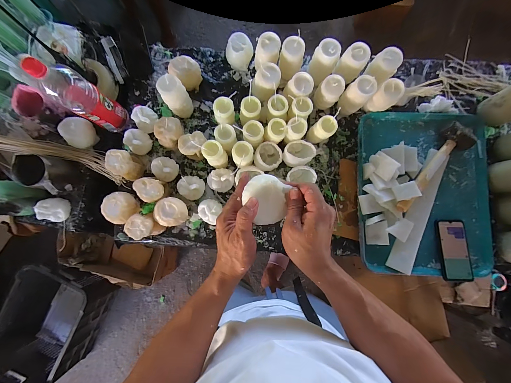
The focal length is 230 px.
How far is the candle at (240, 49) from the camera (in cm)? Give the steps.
Edge pixels: (239, 31), (239, 71)
Real span across the line of sight ~ 11.4 cm
Span in pixels = 71 - 31 = 40 px
Depth = focal length * real span / span in pixels = 230 * 11.4 / 40 = 65.5 cm
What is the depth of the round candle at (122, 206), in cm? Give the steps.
Edge pixels: (100, 208), (139, 208)
Real span across the line of sight ~ 10.5 cm
Span in pixels = 139 - 100 = 39 px
Depth = focal length * real span / span in pixels = 230 * 10.5 / 39 = 61.9 cm
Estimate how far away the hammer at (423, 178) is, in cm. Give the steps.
Edge pixels: (396, 206), (471, 131)
Real span across the line of sight ~ 28.9 cm
Span in pixels = sqrt((471 - 396)**2 + (206 - 131)**2) = 106 px
Depth = focal length * real span / span in pixels = 230 * 28.9 / 106 = 62.7 cm
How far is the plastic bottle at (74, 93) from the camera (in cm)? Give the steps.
Edge pixels: (24, 57), (124, 129)
Real span across the line of sight ~ 29.5 cm
Span in pixels = sqrt((124 - 24)**2 + (129 - 57)**2) = 123 px
Depth = focal length * real span / span in pixels = 230 * 29.5 / 123 = 55.2 cm
